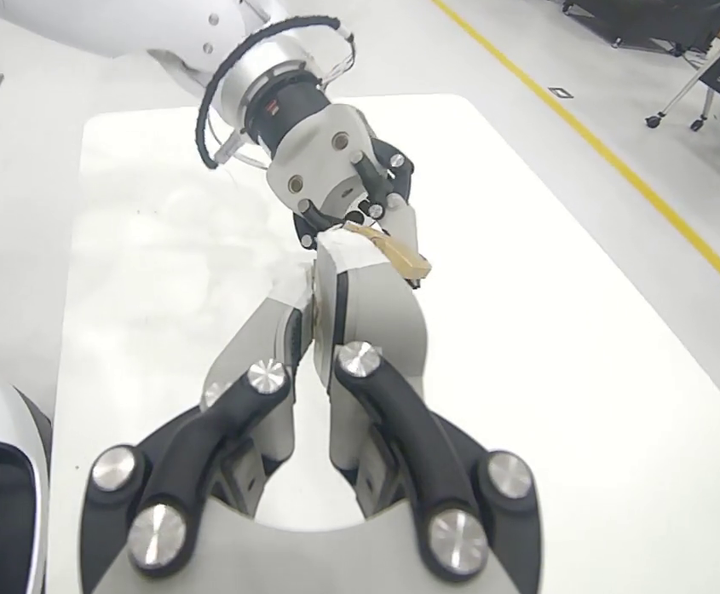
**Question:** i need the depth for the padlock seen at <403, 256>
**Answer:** Close to 0.226m.

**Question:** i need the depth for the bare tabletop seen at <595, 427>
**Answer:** Close to 0.386m.

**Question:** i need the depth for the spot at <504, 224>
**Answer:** Close to 0.522m.

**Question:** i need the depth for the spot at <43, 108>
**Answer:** Close to 1.744m.

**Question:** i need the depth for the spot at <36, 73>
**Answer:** Close to 1.877m.

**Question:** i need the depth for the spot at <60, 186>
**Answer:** Close to 1.505m.

